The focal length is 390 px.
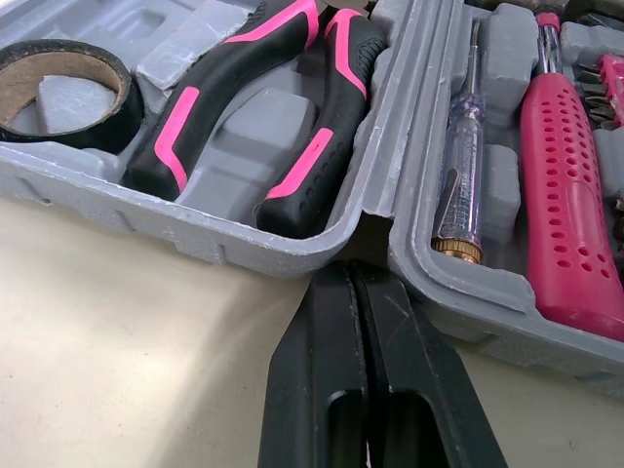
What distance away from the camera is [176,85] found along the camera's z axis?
0.105 m

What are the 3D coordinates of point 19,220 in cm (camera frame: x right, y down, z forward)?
(-7.8, -0.5, 9.9)

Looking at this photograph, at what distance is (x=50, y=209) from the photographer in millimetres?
101

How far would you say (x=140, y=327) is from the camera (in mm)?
90

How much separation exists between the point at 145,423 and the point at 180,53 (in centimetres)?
10.3

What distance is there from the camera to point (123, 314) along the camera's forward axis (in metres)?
0.091

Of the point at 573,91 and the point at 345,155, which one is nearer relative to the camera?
the point at 345,155

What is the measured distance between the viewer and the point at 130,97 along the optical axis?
0.337 feet

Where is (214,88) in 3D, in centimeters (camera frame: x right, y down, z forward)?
(-2.8, -4.2, 10.6)

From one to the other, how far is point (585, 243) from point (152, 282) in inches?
4.27

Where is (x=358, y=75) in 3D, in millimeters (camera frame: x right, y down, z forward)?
(13, -51, 117)

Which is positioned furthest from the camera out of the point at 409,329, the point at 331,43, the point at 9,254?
the point at 331,43

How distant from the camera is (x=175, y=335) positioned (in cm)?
8.9

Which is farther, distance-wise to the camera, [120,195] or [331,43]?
[331,43]

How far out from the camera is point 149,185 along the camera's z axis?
0.090 metres

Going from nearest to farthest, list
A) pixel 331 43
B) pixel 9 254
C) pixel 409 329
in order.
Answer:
pixel 409 329
pixel 9 254
pixel 331 43

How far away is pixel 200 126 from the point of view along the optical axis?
100 mm

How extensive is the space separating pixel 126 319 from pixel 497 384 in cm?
9.0

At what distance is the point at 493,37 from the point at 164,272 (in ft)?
0.488

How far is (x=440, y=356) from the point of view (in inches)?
2.53

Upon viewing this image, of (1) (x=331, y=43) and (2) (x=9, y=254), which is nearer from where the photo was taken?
(2) (x=9, y=254)

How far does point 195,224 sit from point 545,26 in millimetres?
170
